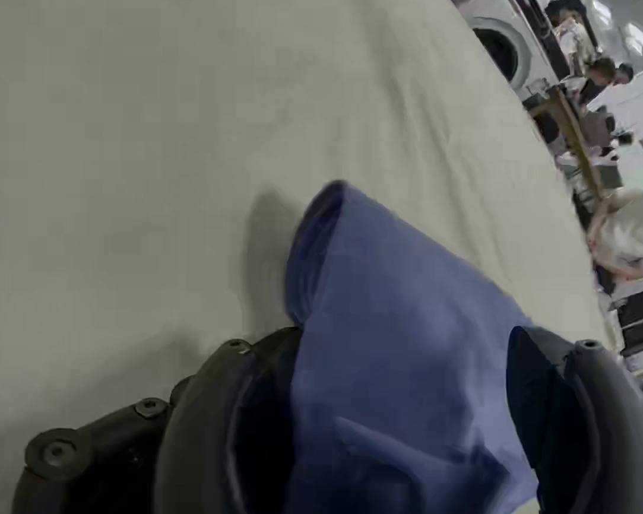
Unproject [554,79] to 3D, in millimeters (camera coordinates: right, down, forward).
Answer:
(1054, -794, 1137)

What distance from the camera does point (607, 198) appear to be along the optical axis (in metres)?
1.460

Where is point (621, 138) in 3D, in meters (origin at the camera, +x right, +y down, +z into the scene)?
(3.921, -1.403, 3.015)

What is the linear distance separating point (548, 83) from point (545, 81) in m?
0.023

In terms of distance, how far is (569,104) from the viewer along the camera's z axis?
124.0cm

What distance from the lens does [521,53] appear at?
3.596 ft

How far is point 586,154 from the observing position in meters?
1.367

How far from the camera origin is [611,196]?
56.62 inches

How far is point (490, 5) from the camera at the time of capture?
96.6 cm

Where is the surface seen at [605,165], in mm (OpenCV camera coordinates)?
(2053, -586, 1788)

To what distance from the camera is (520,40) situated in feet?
3.431

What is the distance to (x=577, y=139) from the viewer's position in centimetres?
131.1

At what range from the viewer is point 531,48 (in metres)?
1.056
